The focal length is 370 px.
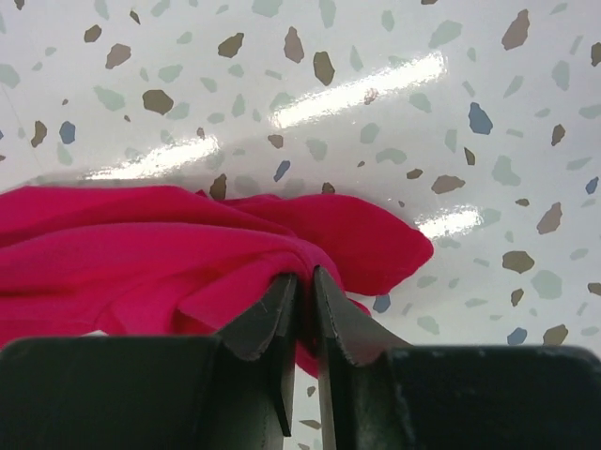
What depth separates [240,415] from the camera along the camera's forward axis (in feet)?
0.18

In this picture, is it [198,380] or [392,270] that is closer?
[198,380]

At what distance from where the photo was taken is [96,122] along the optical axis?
0.25 meters

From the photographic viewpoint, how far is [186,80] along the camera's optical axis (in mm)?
240

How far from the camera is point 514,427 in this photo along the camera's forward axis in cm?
2.9

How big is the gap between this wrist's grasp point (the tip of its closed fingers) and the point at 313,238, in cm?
9.0

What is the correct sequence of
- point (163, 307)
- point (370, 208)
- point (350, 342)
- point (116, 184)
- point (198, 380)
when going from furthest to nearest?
point (116, 184) → point (370, 208) → point (163, 307) → point (350, 342) → point (198, 380)

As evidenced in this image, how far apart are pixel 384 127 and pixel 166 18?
0.15 meters

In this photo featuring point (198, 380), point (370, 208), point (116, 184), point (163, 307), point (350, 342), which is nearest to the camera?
point (198, 380)

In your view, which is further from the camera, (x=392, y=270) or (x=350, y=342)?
(x=392, y=270)

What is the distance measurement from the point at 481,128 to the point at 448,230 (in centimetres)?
6.8

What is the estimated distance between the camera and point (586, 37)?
0.21m

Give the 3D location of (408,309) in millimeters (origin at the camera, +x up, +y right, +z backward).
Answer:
(-57, 72, -266)

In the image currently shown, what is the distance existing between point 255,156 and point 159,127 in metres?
0.07

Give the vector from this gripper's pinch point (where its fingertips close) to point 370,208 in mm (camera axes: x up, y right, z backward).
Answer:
(32, 42, -90)

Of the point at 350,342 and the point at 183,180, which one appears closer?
the point at 350,342

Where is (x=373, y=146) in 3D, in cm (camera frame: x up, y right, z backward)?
(5.5, 4.2, -24.0)

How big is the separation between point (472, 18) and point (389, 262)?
156 mm

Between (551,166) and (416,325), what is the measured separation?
139 millimetres

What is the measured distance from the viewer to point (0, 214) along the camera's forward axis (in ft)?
0.83

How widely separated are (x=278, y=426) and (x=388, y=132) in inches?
7.68

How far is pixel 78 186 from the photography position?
265 mm

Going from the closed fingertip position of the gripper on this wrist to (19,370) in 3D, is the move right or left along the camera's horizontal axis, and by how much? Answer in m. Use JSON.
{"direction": "left", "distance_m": 0.024}

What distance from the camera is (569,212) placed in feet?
0.79

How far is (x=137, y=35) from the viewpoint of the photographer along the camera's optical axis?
236mm

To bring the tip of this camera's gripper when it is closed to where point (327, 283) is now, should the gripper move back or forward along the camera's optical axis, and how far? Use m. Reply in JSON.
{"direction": "back", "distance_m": 0.028}

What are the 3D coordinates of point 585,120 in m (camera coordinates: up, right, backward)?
(0.068, 0.171, -0.225)
